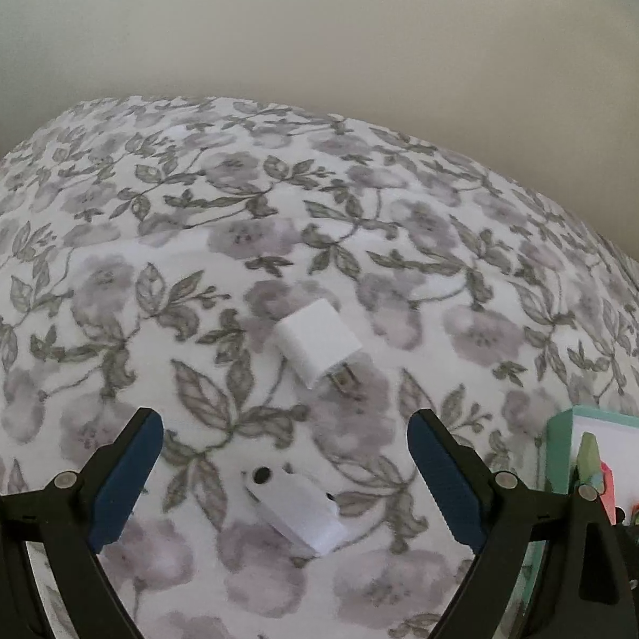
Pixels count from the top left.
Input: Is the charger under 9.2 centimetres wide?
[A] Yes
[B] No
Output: A
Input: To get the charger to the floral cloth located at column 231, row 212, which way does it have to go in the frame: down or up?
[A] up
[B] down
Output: A
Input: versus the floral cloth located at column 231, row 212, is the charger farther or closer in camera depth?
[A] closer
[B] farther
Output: A
